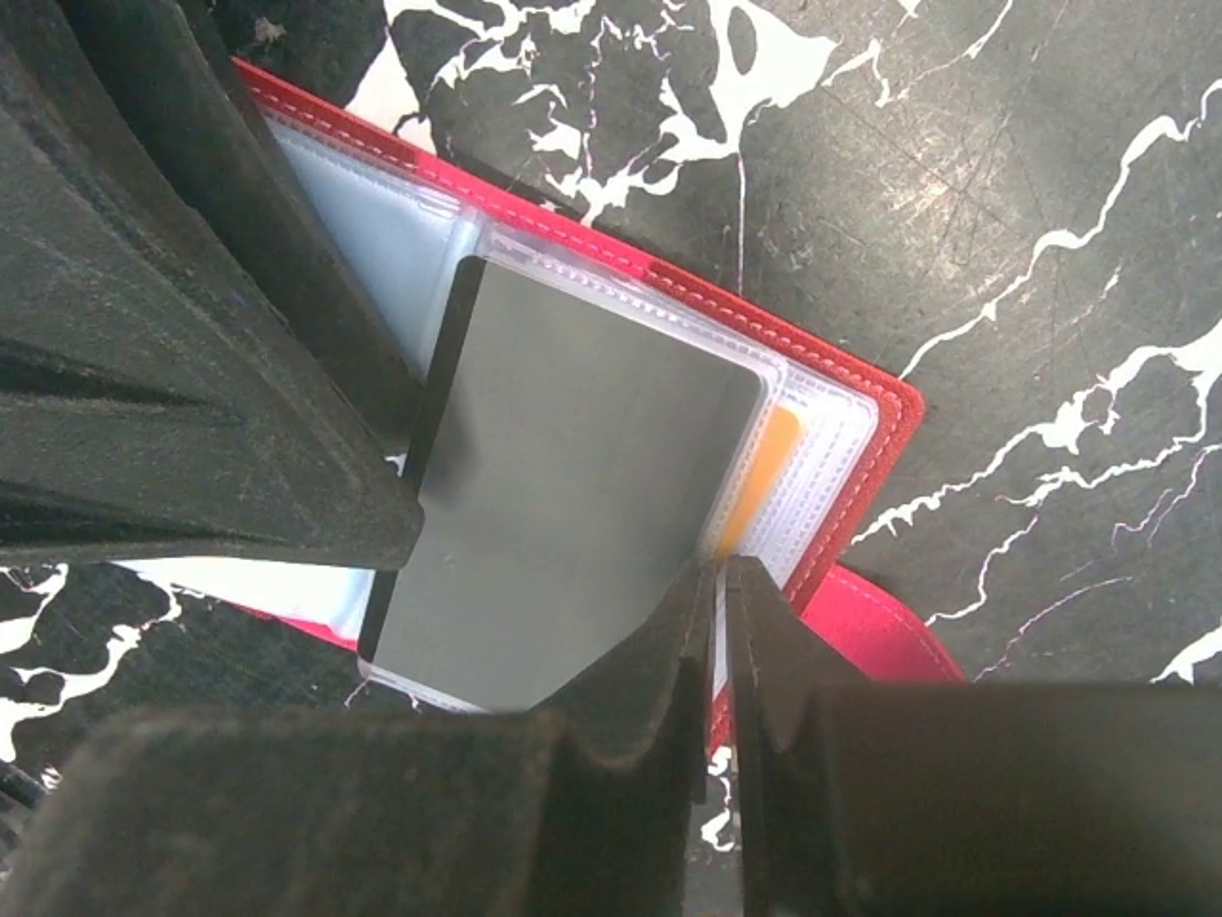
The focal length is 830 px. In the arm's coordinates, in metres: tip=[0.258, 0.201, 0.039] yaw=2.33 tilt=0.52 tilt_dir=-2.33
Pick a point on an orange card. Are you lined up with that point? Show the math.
Orange card: at (774, 467)
Where the gripper would land: (723, 518)
Gap right in the picture ≈ 0.009 m
Gap up in the picture ≈ 0.017 m
Picture right, in the arm's axes = (cos(yaw), sin(yaw)) = (cos(2.33), sin(2.33)) = (-0.688, 0.725)
Picture up, in the arm's axes = (-sin(yaw), cos(yaw)) = (-0.725, -0.688)
Move = gap right · picture right + gap up · picture up = 0.009 · (-0.688, 0.725) + 0.017 · (-0.725, -0.688) = (-0.019, -0.005) m
New position = tip + move = (0.258, 0.201) + (-0.019, -0.005) = (0.239, 0.196) m
Distance to move = √((-0.019)² + (-0.005)²) = 0.01965 m
Lined up (within 0.02 m)? 0.01965 < 0.02, so yes
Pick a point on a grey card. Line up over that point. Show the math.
Grey card: at (569, 478)
Where the gripper would land: (723, 518)
Gap right in the picture ≈ -0.026 m
Gap up in the picture ≈ 0.018 m
Picture right, in the arm's axes = (cos(yaw), sin(yaw)) = (cos(2.33), sin(2.33)) = (-0.688, 0.725)
Picture up, in the arm's axes = (-sin(yaw), cos(yaw)) = (-0.725, -0.688)
Move = gap right · picture right + gap up · picture up = -0.026 · (-0.688, 0.725) + 0.018 · (-0.725, -0.688) = (0.005, -0.031) m
New position = tip + move = (0.258, 0.201) + (0.005, -0.031) = (0.263, 0.170) m
Distance to move = √(0.005² + (-0.031)²) = 0.031 m
Lined up before moving (within 0.02 m)? 0.031 ≥ 0.02, so no
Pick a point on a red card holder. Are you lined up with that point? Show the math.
Red card holder: at (860, 411)
Where the gripper would land: (723, 518)
Gap right in the picture ≈ 0.025 m
Gap up in the picture ≈ 0.027 m
Picture right, in the arm's axes = (cos(yaw), sin(yaw)) = (cos(2.33), sin(2.33)) = (-0.688, 0.725)
Picture up, in the arm's axes = (-sin(yaw), cos(yaw)) = (-0.725, -0.688)
Move = gap right · picture right + gap up · picture up = 0.025 · (-0.688, 0.725) + 0.027 · (-0.725, -0.688) = (-0.037, 0.000) m
New position = tip + move = (0.258, 0.201) + (-0.037, 0.000) = (0.221, 0.201) m
Distance to move = √((-0.037)² + 0.000²) = 0.037 m
Lined up (within 0.02 m)? 0.037 ≥ 0.02, so no
